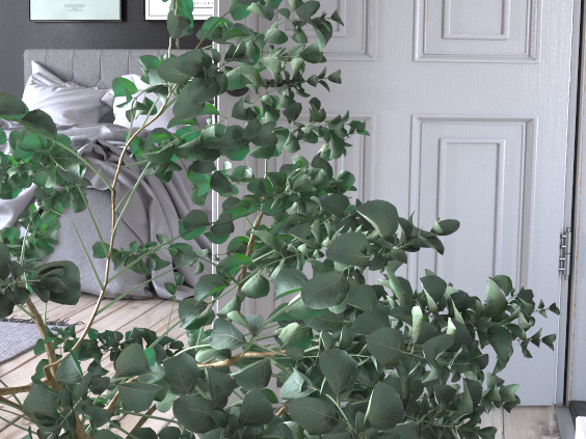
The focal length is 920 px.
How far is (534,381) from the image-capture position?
2.86m

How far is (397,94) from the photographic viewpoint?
2718mm

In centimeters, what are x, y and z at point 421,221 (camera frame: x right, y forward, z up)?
(39, 279, -1)

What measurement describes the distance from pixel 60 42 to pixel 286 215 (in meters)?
6.61

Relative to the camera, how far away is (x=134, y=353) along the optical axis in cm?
66

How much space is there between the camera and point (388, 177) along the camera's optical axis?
2.75 meters

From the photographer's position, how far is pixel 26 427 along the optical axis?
8.75 feet

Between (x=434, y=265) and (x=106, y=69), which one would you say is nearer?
(x=434, y=265)

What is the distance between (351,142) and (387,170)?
13 centimetres

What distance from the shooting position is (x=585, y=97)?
2.77 m

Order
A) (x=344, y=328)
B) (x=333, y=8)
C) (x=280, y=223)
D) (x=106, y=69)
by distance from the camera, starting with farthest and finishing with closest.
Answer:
(x=106, y=69) → (x=333, y=8) → (x=280, y=223) → (x=344, y=328)

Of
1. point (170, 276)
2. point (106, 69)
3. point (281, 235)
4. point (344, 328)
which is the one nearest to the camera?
point (344, 328)

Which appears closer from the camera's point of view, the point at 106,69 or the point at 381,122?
the point at 381,122

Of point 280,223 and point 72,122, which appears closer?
point 280,223

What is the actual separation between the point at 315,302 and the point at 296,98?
210 centimetres

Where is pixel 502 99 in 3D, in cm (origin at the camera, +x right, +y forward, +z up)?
(63, 274, 36)

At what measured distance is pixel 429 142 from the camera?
2763 mm

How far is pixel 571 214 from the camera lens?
2975 millimetres

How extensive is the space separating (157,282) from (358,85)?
1.94m

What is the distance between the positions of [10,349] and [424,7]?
195 cm

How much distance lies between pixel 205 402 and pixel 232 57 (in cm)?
30

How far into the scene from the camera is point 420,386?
67cm

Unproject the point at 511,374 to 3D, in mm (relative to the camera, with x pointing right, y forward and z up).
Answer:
(676, 2853, -478)
